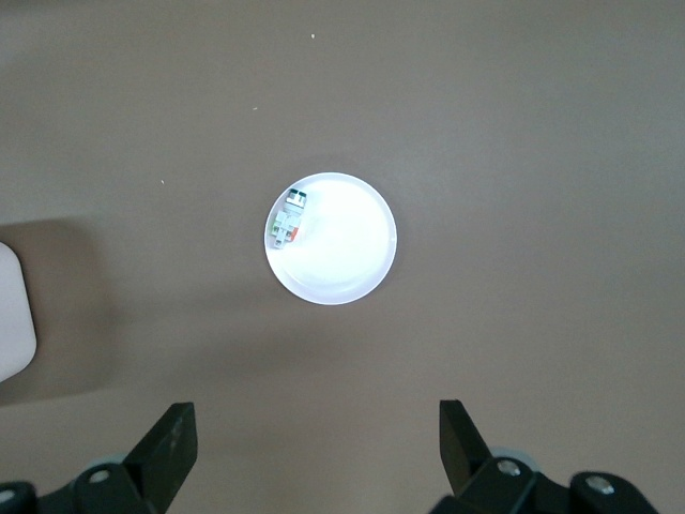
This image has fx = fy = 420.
### Give me the range from the camera to the pink plate @ (354, 277).
[a] 59.9 cm
[b] 122.6 cm
[a] 59.9 cm

### Compute the depth of the point at (212, 63) in camera coordinates.
[a] 148.9 cm
[b] 92.5 cm
[c] 35.7 cm
[d] 57.5 cm
[d] 57.5 cm

### Guess how far the point at (150, 114) is from the lens.
[a] 92.4 cm
[b] 57.8 cm
[c] 147.5 cm
[d] 36.2 cm
[b] 57.8 cm

### Tell me how far into the scene the point at (55, 223) sits, measured from the camera.
[a] 58.7 cm
[b] 92.6 cm
[a] 58.7 cm

### Not the pixel distance, the real one: how far is the pink plate @ (354, 277) from the point at (306, 489)?
[a] 16.4 cm
[b] 33.2 cm
[c] 67.2 cm
[d] 8.1 cm
[b] 33.2 cm

### what is distance of the point at (307, 213) to the camera
[a] 59.0 cm
[b] 24.1 cm
[c] 15.4 cm
[d] 37.7 cm
[a] 59.0 cm

